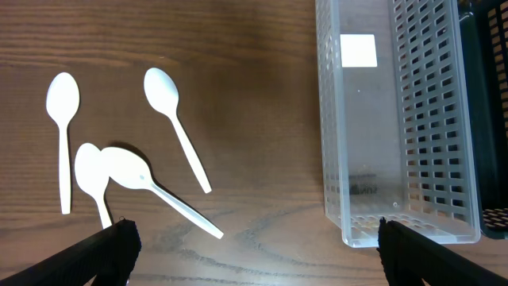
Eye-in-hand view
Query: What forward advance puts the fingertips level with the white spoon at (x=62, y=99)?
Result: 0.227 m
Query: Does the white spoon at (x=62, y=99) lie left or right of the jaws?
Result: left
